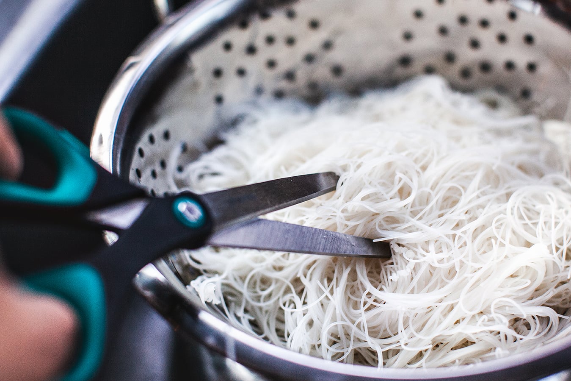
The 3D distance between the silver metal blade at (297, 239) and the scissor pivot screw at (189, 212) comes to 5 centimetres.
